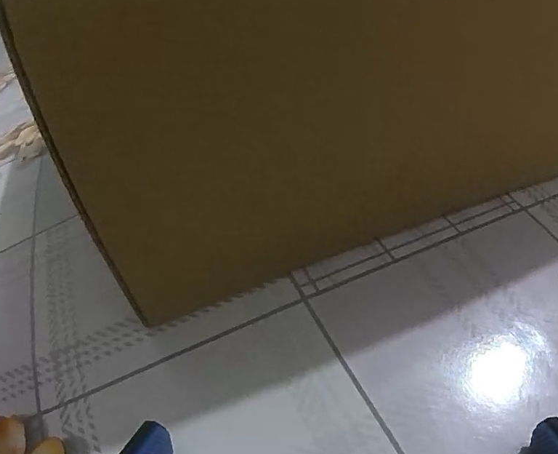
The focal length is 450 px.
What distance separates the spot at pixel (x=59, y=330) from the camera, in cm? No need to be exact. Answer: 15 cm
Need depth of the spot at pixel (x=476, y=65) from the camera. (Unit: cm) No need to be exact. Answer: 12 cm
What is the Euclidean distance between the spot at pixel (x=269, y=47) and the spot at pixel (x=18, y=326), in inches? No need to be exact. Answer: 5 in
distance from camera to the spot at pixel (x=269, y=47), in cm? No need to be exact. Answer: 10 cm
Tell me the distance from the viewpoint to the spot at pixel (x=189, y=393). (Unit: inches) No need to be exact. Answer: 5 in
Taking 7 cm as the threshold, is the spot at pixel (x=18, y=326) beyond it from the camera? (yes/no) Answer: yes
